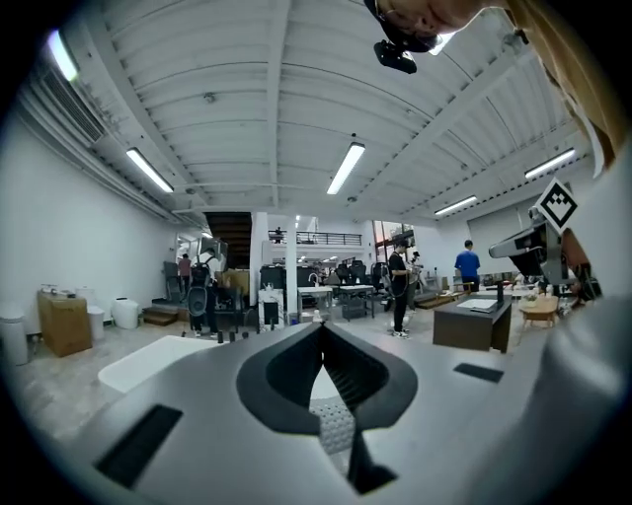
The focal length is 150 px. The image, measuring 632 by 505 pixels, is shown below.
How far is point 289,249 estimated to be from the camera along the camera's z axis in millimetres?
3223

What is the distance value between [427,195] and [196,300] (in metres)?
5.060

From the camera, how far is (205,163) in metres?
1.870

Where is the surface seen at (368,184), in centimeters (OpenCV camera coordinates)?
(100.3, -131.6, 273.0)

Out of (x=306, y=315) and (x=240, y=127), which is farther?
(x=306, y=315)

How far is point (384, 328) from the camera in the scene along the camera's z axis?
97.40 inches

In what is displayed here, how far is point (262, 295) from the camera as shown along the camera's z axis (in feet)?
8.273

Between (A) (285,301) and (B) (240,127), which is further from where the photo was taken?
(A) (285,301)

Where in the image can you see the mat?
(334, 426)

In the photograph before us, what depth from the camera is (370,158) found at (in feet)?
6.705

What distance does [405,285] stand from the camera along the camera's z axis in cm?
207.8

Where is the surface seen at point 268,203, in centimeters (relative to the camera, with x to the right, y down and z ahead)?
(-115.3, -109.7, 325.1)

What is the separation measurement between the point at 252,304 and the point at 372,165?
3604 mm

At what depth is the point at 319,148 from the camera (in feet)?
6.185

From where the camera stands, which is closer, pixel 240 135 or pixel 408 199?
pixel 240 135

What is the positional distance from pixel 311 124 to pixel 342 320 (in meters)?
3.631

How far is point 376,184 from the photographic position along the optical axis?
8.390ft

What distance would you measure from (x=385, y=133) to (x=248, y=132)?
177.0cm
